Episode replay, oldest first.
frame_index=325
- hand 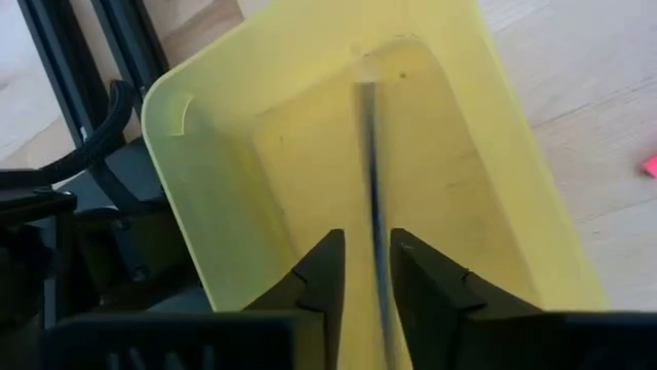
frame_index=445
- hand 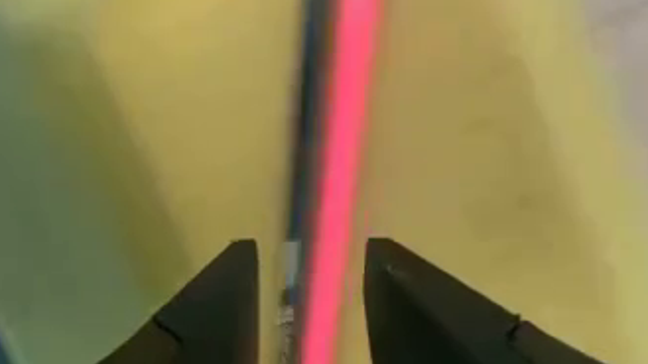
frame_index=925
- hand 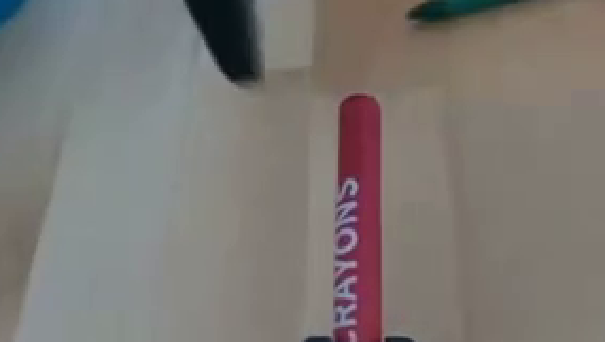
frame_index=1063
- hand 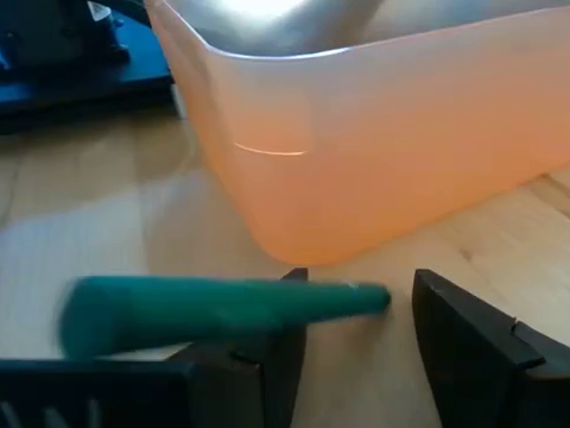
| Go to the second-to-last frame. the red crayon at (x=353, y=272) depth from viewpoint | 4 inches |
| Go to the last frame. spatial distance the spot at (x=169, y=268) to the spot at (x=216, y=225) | 1 inch |
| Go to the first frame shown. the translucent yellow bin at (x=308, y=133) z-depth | 7 inches |
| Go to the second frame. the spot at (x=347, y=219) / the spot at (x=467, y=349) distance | 4 inches |
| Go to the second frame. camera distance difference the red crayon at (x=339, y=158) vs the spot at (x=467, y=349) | 4 inches |
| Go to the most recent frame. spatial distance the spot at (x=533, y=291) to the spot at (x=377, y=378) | 2 inches |
